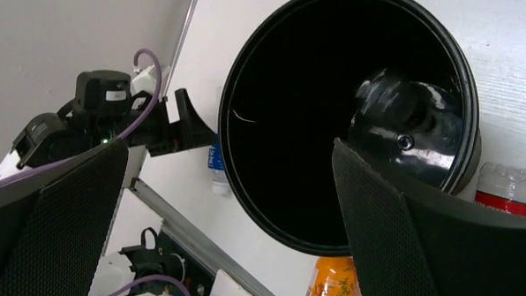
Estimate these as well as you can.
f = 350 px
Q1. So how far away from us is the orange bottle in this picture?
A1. 46.7 cm

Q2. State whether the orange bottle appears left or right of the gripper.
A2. right

